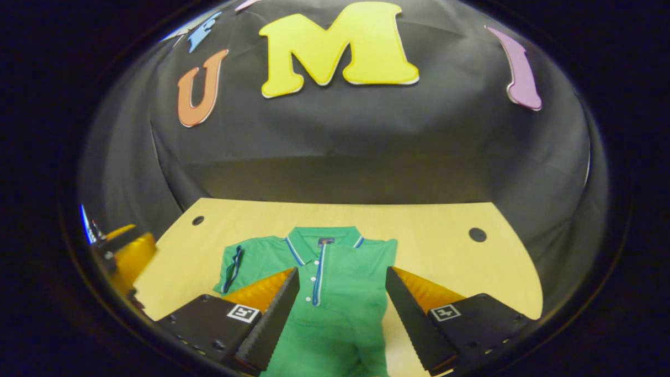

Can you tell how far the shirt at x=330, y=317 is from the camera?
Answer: I'd estimate 0.212 m.
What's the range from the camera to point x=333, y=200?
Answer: Roughly 0.494 m.
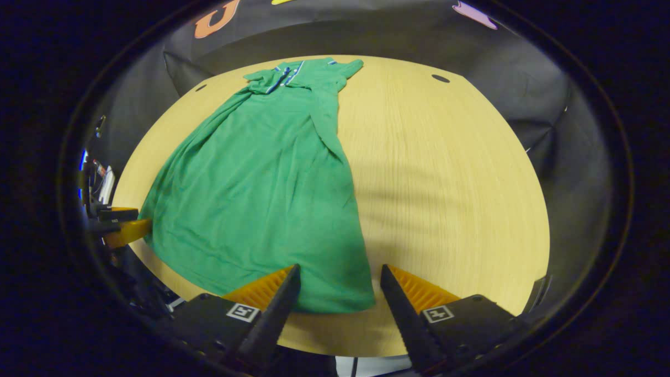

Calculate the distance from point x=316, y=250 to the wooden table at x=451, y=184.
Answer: Estimated: 0.171 m.
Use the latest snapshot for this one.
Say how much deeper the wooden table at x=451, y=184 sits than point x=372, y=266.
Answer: The gap is 0.036 m.
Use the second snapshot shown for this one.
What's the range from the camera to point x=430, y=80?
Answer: Looks like 0.320 m.
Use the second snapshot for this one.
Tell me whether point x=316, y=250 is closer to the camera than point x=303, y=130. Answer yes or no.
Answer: Yes.
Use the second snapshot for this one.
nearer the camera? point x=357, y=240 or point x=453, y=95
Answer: Point x=357, y=240, it seems.
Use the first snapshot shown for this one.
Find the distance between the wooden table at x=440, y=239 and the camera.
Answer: Somewhere near 0.337 m.
